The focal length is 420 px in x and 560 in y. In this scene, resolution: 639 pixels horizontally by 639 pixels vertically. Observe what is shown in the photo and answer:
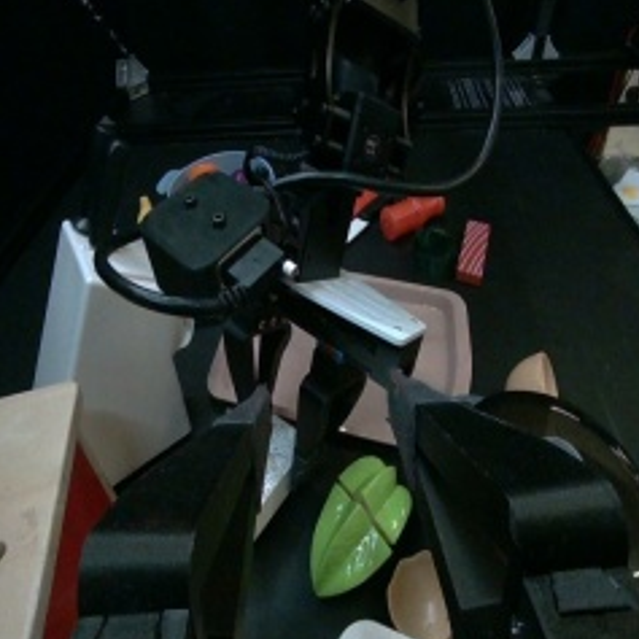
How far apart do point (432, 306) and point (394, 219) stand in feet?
0.323

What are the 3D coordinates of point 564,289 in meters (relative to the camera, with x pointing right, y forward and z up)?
(0.258, 0.440, 0.023)

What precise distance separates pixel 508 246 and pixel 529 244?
1.02 inches

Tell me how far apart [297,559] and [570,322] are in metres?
0.315

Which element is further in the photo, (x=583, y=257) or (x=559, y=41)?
(x=559, y=41)

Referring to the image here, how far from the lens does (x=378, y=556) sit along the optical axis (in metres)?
0.252

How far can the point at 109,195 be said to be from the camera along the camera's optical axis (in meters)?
0.268

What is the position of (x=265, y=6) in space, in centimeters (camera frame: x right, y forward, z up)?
(-10.1, 79.5, 43.9)

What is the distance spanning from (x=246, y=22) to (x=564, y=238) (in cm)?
63.6

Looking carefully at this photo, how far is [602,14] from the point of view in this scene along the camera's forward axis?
80.1cm

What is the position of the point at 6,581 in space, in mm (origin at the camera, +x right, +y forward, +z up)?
(-131, 174, -82)

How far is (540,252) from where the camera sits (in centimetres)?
47.7

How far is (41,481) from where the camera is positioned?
0.202 metres

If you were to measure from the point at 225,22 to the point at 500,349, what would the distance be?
69.4 centimetres

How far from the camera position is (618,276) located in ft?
1.463

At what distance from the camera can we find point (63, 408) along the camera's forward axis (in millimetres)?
227

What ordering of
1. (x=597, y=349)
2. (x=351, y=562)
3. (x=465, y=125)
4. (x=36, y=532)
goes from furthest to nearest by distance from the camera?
(x=465, y=125)
(x=597, y=349)
(x=351, y=562)
(x=36, y=532)

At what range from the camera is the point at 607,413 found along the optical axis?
1.157 ft

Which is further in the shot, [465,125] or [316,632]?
[465,125]

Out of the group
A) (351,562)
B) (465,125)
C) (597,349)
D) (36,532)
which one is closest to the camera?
(36,532)

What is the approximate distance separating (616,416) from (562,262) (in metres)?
0.159

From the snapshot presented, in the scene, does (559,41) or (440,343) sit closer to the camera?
(440,343)

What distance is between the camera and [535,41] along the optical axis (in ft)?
2.717
